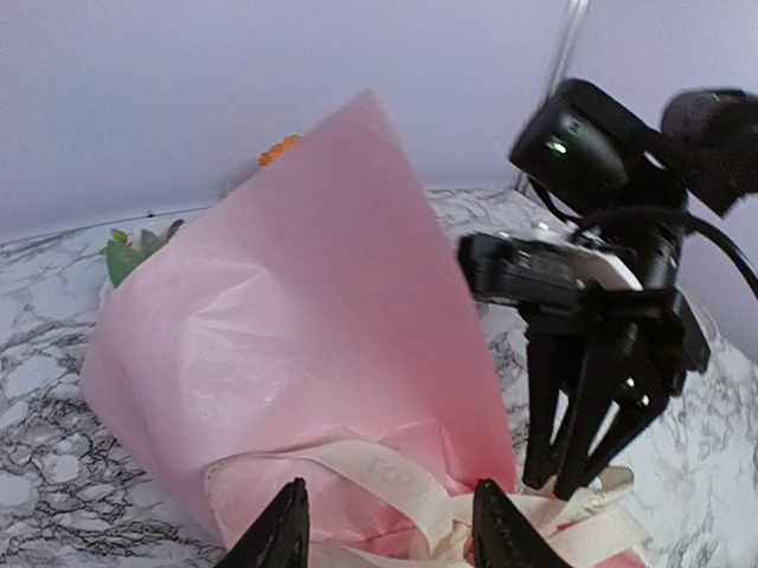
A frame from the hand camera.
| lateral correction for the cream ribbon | right 3.9 inches |
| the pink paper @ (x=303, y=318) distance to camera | 7.4 inches |
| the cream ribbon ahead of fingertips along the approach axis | 0.9 inches |
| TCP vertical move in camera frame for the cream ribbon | down |
